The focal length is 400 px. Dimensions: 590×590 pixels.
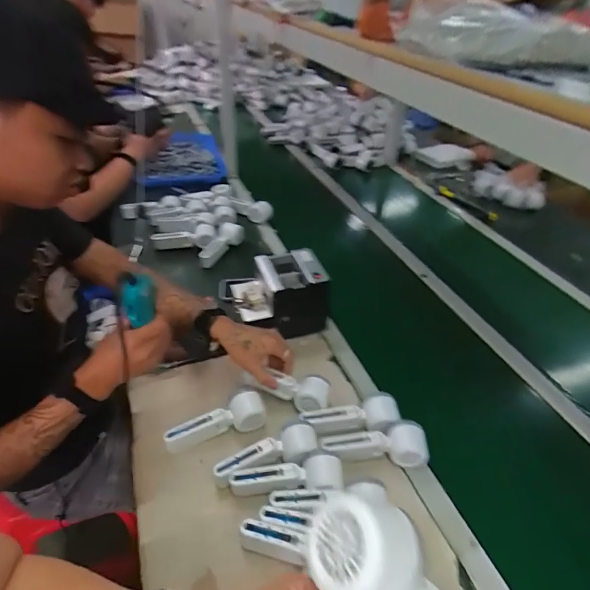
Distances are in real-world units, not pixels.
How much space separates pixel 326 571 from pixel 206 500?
417 mm

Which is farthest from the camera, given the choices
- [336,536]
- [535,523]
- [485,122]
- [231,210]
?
[535,523]

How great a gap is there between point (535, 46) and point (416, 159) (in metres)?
1.117

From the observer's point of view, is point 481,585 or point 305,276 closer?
point 481,585

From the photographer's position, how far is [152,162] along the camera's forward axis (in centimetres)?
143.5

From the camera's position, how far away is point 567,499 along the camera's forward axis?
4.155 ft

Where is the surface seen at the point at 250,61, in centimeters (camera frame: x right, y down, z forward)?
(-22.4, -117.1, 200.0)

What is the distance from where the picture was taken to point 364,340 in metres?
1.411

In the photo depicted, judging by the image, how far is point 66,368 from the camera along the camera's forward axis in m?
0.690

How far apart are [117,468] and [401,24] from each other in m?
0.891

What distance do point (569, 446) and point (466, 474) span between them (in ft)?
1.124

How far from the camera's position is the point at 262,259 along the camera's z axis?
0.822m

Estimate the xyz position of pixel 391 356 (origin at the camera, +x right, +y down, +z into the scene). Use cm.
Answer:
(34.2, 21.7, 141.8)

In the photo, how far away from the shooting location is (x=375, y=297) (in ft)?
4.286

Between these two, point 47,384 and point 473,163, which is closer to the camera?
point 47,384

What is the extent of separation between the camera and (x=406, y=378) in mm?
1443

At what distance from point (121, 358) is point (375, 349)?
100.9cm

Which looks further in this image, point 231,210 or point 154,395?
point 231,210

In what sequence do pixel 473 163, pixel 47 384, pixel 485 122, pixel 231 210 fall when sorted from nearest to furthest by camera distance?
pixel 485 122, pixel 47 384, pixel 231 210, pixel 473 163

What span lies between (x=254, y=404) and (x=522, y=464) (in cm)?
115.7

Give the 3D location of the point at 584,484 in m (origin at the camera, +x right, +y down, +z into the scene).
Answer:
(0.898, 0.589, 1.236)

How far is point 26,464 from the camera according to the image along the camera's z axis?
540mm

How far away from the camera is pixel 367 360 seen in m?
1.440
